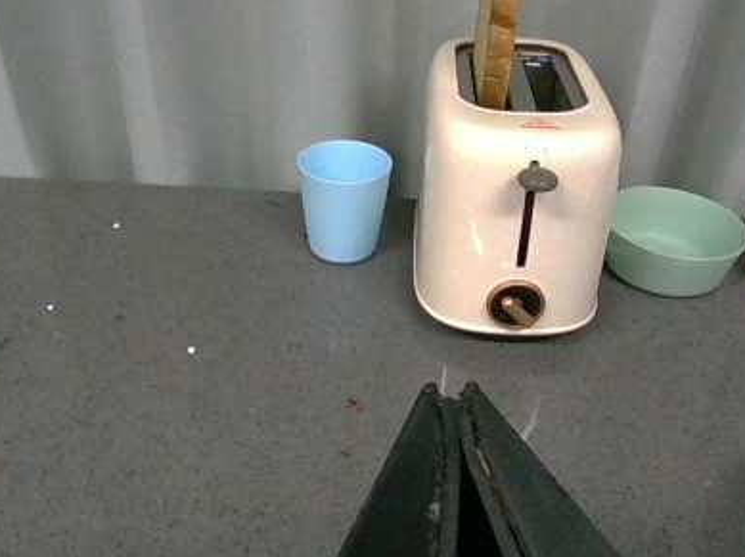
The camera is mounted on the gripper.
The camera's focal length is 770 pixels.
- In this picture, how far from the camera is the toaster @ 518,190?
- 485 mm, roughly.
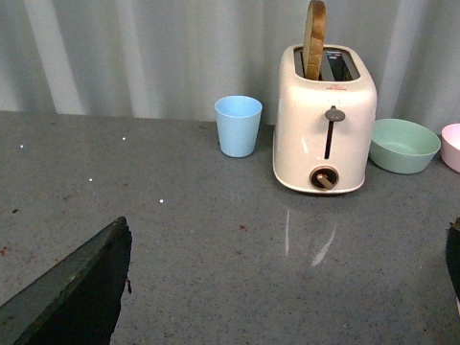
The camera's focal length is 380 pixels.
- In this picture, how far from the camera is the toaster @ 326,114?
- 468 mm, roughly.
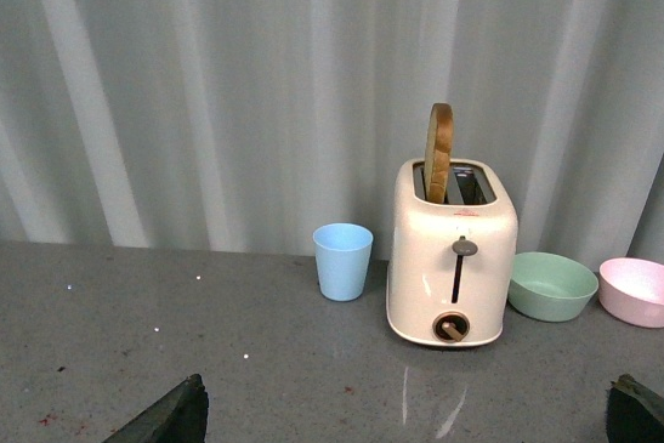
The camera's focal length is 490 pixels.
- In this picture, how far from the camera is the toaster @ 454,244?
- 470 mm, roughly.
